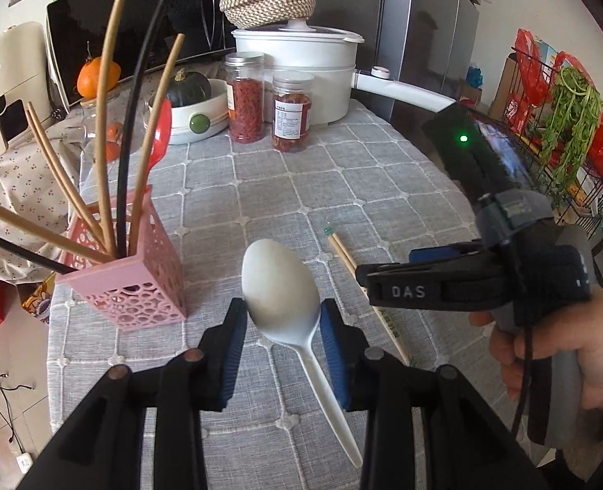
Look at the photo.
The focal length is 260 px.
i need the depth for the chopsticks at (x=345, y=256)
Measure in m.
0.261
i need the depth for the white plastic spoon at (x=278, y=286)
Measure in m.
0.125
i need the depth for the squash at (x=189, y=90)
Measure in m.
0.335
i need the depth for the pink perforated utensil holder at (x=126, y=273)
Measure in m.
0.137
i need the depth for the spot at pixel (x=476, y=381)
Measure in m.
0.177
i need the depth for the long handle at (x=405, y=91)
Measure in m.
0.374
